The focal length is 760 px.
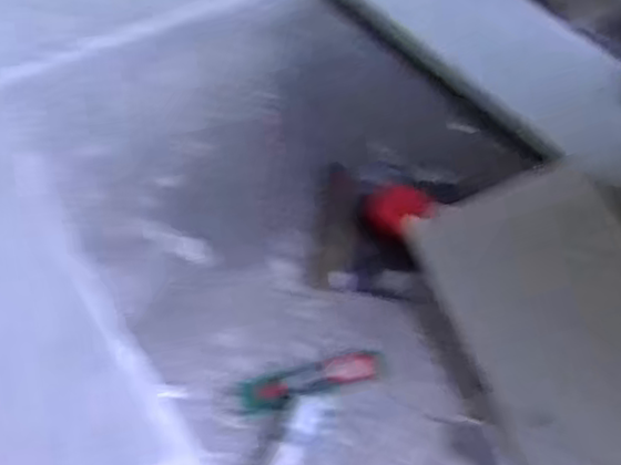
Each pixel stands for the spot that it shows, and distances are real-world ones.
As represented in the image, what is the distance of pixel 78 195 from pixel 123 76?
17.3cm

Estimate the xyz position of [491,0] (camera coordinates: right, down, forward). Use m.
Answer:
(0.209, -0.271, 0.935)

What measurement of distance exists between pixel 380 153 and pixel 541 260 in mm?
202

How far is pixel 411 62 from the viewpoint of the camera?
857 mm

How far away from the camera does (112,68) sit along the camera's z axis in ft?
2.547

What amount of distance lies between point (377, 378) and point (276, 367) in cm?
8.1

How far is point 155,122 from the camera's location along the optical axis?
75.5 centimetres

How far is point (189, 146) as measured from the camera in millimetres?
749

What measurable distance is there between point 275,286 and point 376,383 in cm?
11.7

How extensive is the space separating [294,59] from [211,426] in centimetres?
44.9

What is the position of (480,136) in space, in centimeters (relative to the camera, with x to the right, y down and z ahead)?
(16.7, -9.5, 78.8)

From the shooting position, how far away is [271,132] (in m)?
0.779

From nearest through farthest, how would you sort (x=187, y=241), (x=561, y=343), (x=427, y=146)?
1. (x=561, y=343)
2. (x=187, y=241)
3. (x=427, y=146)

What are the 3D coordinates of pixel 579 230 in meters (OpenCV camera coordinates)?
(0.217, -0.001, 0.650)

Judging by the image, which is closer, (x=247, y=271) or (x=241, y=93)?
(x=247, y=271)

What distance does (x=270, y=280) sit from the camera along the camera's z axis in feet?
2.130

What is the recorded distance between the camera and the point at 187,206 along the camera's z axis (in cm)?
69.6

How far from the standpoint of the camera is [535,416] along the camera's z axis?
0.581 metres

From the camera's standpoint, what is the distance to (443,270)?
67.2cm

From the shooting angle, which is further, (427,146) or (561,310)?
(427,146)

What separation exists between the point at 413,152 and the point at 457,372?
247mm

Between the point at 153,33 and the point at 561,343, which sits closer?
the point at 561,343

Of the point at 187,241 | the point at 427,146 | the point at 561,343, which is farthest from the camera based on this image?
the point at 427,146
